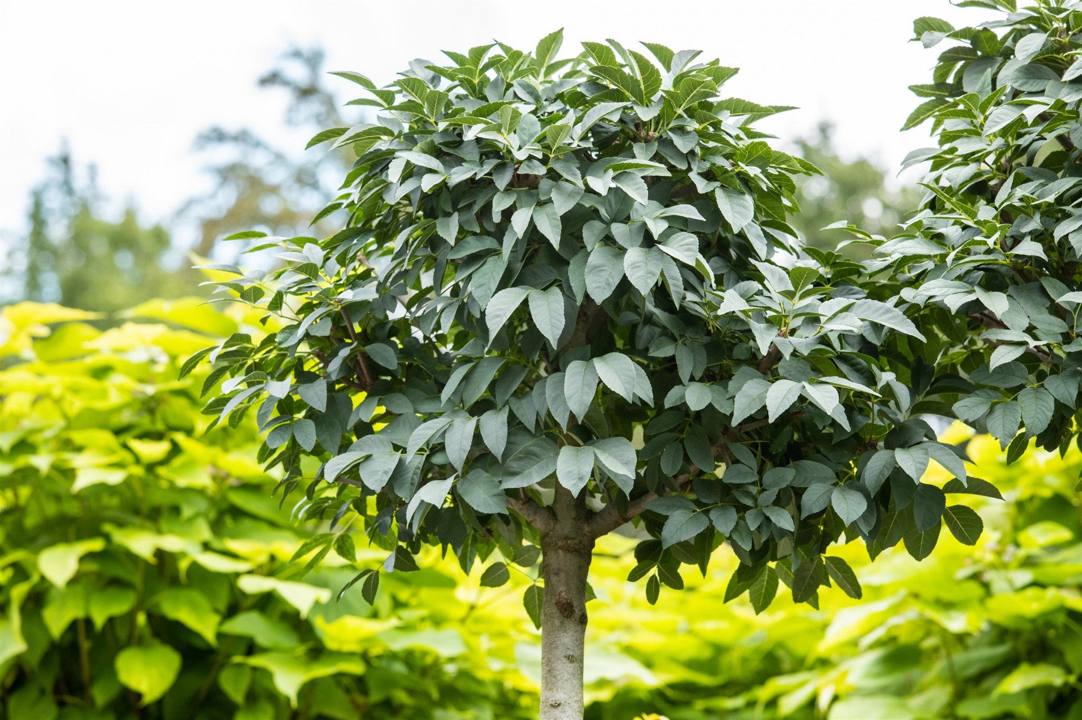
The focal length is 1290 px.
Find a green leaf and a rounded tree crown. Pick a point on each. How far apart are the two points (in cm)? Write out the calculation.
Green leaf: at (261, 629), depth ~ 222.0 cm
Rounded tree crown: at (589, 329), depth ~ 140.7 cm
Difference in the image plane ~ 73.0 cm
Depth difference = 222.0 - 140.7 = 81.3 cm
Distance = sqrt(difference in the image plane**2 + depth difference**2) = sqrt(73.0**2 + 81.3**2) = 109.3 cm
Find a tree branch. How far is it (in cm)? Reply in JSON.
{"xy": [638, 504], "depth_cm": 139.3}
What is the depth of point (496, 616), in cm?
246.5
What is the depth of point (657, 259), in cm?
118.6
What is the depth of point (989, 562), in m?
2.354
